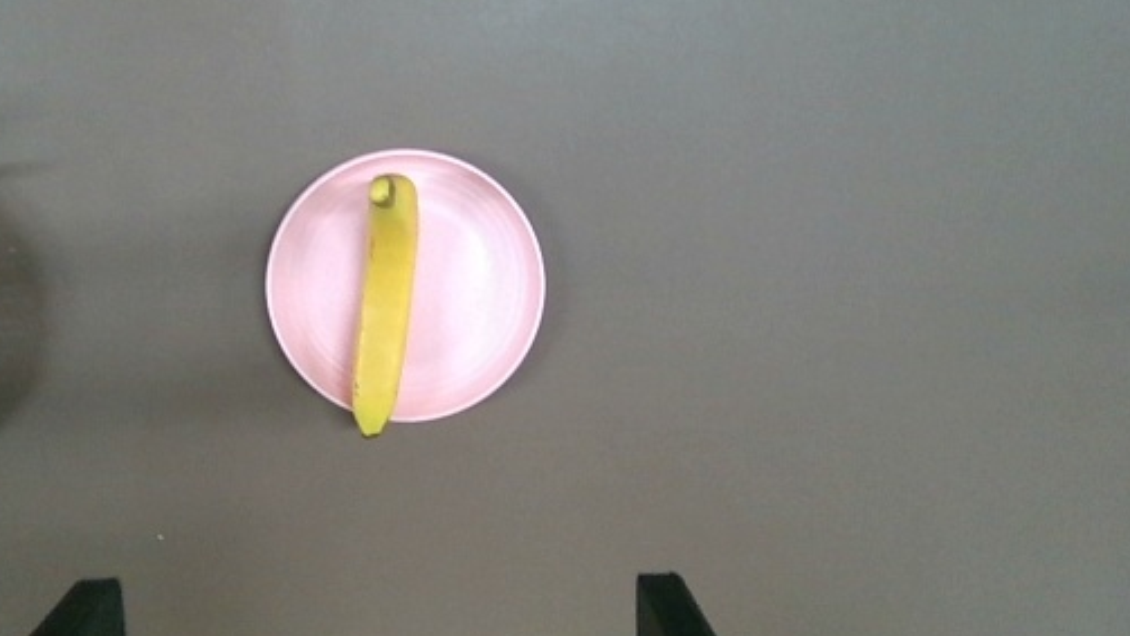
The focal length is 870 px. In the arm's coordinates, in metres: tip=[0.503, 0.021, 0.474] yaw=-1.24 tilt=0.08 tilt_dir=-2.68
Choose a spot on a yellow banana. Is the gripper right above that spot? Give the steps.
Yellow banana: pixel (385, 311)
Going straight down, the gripper lands at: (409, 235)
Error right in the picture: about -0.017 m
Error up in the picture: about -0.053 m
Picture right, in the arm's axes = (cos(yaw), sin(yaw)) = (cos(-1.24), sin(-1.24)) = (0.325, -0.946)
Picture up, in the arm's axes = (-sin(yaw), cos(yaw)) = (0.946, 0.325)
Move = error right * picture right + error up * picture up = -0.017 * (0.325, -0.946) + (-0.053) * (0.946, 0.325) = (-0.056, -0.001) m
Goal = tip + move = (0.503, 0.021) + (-0.056, -0.001) = (0.447, 0.020) m
Length of the move = sqrt((-0.056)^2 + (-0.001)^2) = 0.056 m
Lined up (within 0.02 m)? 0.056 >= 0.02, so no
